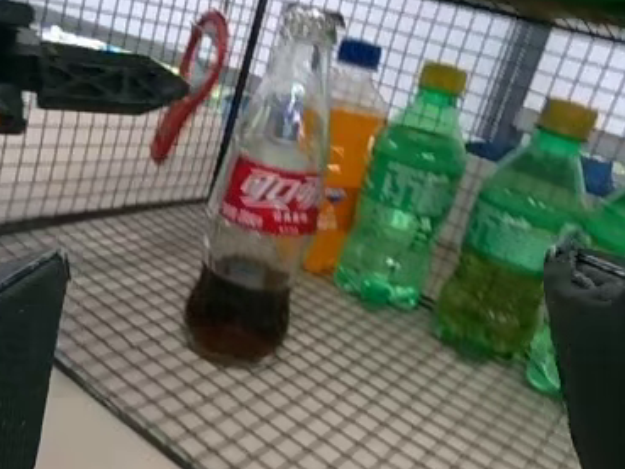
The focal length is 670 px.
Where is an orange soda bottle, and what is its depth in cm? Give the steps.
Location: (356, 115)
Opposite edges: (333, 269), (365, 43)
Size in pixels = sqrt((365 - 333)^2 + (269 - 43)^2) = 228 px
Physical size: about 15.1 cm
Distance = focal length * physical size / size in pixels = 670 * 15.1 / 228 = 44.4 cm
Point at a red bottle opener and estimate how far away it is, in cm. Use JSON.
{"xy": [209, 26], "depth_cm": 35.2}
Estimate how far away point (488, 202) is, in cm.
37.9
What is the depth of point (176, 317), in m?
0.37
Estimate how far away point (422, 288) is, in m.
0.43
